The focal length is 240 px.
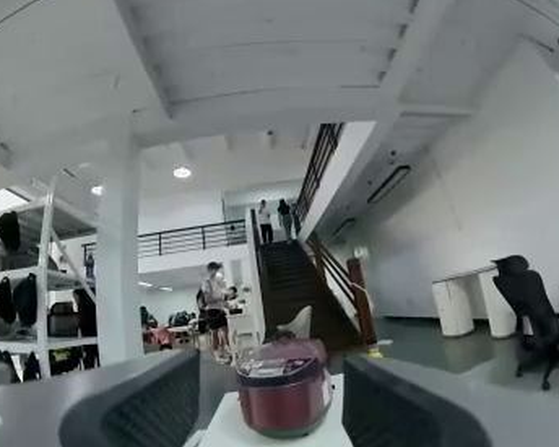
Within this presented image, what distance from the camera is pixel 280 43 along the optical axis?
1.599 metres

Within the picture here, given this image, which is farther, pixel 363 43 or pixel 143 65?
pixel 363 43

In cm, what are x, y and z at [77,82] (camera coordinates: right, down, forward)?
(-157.3, -113.5, 143.3)

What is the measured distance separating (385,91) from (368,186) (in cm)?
225.8

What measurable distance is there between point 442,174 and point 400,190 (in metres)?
1.065

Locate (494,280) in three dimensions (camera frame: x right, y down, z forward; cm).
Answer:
(183.1, 46.3, 166.9)

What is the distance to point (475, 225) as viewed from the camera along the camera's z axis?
2.584 meters

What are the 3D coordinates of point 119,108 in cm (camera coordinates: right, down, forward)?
(-139.4, -103.1, 180.7)

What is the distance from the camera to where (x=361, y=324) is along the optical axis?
335.1cm

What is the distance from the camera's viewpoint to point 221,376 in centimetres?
287.4

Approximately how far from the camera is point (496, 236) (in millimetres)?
2283

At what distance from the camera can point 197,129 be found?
77.63 inches

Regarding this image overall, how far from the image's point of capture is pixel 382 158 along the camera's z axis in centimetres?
342.7

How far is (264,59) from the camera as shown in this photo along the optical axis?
171.6 cm

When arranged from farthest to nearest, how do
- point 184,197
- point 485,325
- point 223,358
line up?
point 184,197
point 223,358
point 485,325

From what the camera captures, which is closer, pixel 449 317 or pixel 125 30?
pixel 125 30

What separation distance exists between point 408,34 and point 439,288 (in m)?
2.759

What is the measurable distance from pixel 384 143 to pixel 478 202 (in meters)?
1.404

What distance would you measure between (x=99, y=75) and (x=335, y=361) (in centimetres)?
377.8

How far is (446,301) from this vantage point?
260.5 centimetres

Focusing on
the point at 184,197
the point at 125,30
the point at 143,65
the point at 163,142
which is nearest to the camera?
the point at 125,30

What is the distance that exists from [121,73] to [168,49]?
43.9cm

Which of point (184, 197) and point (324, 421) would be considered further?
point (184, 197)
